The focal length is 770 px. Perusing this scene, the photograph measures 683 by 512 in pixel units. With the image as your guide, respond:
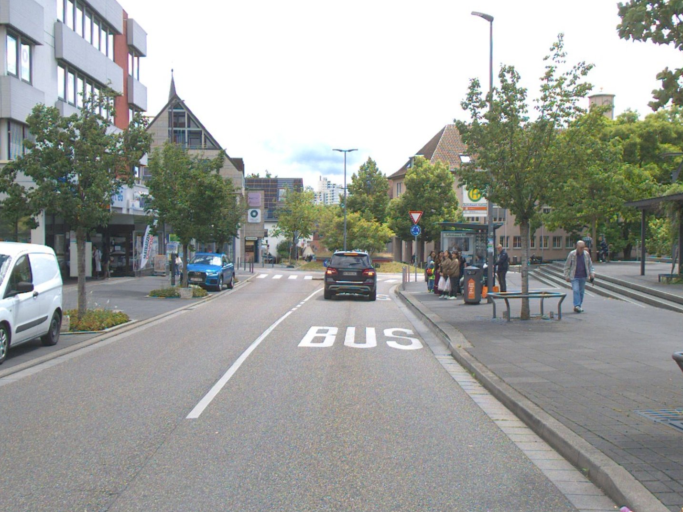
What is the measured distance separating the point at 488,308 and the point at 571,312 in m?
2.66

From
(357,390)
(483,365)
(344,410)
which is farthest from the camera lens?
(483,365)

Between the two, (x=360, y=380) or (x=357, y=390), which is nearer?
(x=357, y=390)

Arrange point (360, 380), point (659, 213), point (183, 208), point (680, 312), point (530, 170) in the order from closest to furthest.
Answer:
1. point (360, 380)
2. point (530, 170)
3. point (680, 312)
4. point (659, 213)
5. point (183, 208)

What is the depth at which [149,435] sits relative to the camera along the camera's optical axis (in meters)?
6.78

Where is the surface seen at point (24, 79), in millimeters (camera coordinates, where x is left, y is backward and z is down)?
(13741, -33362, -7294)

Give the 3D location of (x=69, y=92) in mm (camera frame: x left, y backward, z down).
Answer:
(13779, -38950, -7891)

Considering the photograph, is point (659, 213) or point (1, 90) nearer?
point (659, 213)

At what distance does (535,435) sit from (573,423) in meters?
0.37

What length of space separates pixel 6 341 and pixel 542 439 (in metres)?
7.95

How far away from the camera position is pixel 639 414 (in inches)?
281

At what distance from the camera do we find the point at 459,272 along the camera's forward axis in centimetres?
2545

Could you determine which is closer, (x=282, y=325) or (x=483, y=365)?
(x=483, y=365)

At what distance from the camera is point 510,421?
7444 mm

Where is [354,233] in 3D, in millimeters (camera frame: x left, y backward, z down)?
(-1148, -66561, -1873)

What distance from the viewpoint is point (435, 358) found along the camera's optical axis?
1235 cm

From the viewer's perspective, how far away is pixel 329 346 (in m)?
13.6

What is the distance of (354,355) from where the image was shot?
41.4ft

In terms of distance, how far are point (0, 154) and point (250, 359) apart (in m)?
24.1

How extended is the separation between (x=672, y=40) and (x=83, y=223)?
13722 mm

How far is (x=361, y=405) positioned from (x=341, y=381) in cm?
162

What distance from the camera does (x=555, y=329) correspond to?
49.2 ft

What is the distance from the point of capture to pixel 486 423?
292 inches
